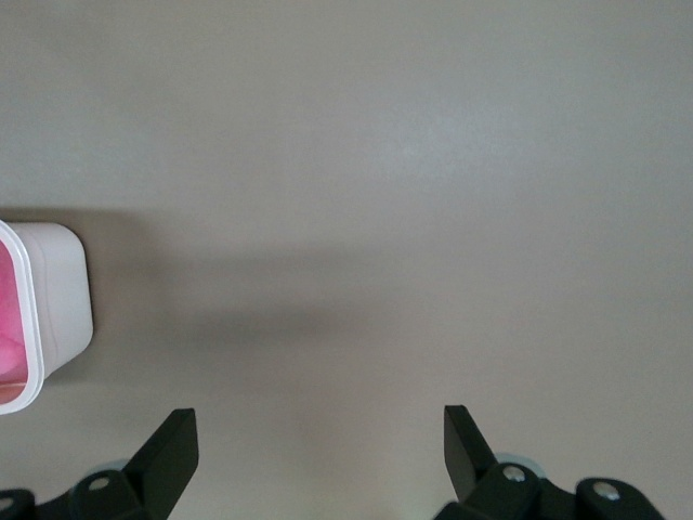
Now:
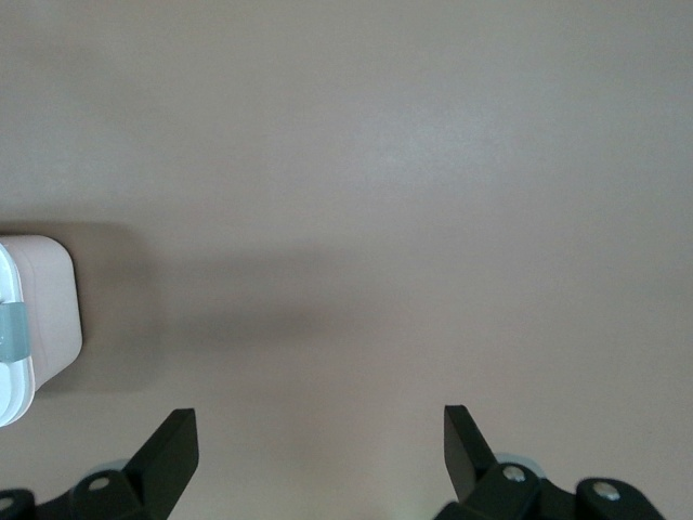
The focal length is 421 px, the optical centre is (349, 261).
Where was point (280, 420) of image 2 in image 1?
[290, 417]
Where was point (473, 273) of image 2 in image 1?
[492, 270]
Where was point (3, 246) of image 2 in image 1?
[15, 232]
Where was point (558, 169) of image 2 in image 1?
[583, 163]
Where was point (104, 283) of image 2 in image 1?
[116, 273]
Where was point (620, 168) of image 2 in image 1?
[650, 163]
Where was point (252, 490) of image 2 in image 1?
[260, 487]
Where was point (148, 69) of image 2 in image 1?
[164, 57]
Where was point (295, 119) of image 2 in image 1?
[311, 109]
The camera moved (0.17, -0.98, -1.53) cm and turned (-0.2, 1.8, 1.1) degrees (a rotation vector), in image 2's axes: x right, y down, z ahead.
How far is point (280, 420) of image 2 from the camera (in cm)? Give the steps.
Match in image 1: (290, 417)
Lens distortion: small
Corrected for the turn = (290, 417) rotated by (0.2, -1.8, -1.1) degrees = (280, 417)
Parallax in y = 417 - 420 = -3 px, too small to triangulate
Depth: about 63.3 cm
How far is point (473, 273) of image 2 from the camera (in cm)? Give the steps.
Match in image 1: (492, 270)
Lens distortion: small
Corrected for the turn = (492, 270) rotated by (0.2, -1.8, -1.1) degrees = (478, 266)
Parallax in y = 266 - 273 = -7 px, too small to triangulate
Depth: about 58.8 cm
